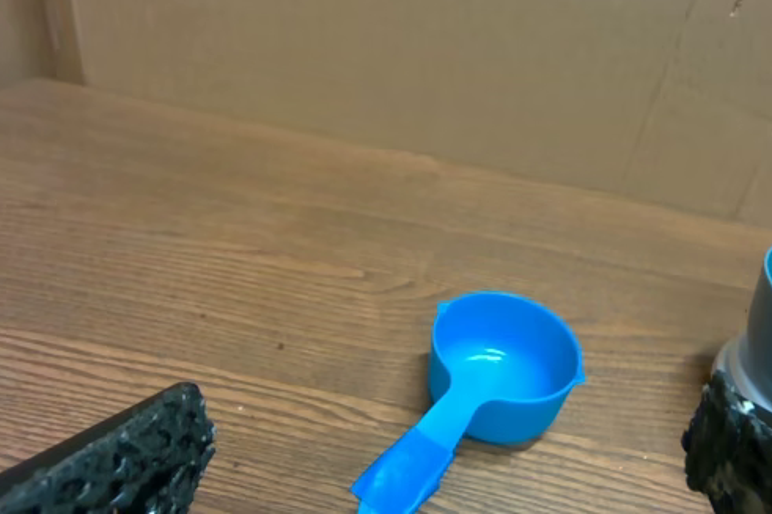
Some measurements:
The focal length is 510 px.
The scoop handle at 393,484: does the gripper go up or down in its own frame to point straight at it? The gripper should go down.
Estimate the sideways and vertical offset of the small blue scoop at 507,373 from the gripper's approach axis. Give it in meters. Go 0.029 m right and 0.151 m down.
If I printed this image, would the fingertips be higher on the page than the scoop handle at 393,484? Yes.
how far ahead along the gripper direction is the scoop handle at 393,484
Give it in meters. 0.069 m in the pointing direction.
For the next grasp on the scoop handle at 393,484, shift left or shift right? Pretty sure it's left.
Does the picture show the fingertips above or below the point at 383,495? In the picture, the fingertips are above the point at 383,495.
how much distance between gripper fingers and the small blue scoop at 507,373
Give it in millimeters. I estimate 237 mm.
